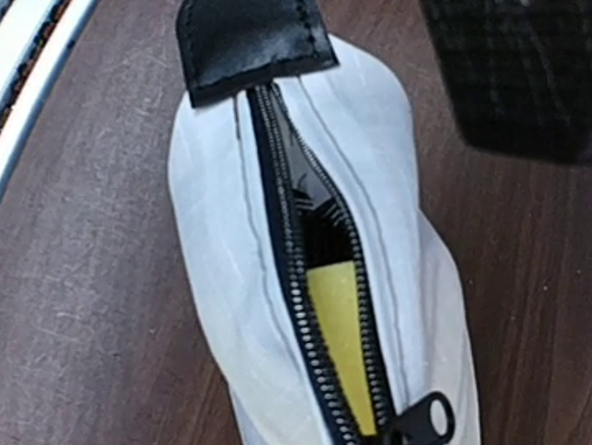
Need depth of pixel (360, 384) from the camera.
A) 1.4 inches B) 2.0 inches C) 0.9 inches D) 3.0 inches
D)
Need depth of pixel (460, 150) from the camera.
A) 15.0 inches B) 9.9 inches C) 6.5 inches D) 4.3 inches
B)
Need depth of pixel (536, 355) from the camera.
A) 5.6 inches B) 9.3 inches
B)
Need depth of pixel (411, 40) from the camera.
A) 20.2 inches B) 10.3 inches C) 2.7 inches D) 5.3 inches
B)
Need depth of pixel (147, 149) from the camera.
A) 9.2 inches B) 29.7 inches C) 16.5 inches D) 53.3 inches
A)
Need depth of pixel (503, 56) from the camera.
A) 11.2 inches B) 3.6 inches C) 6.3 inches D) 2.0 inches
D)
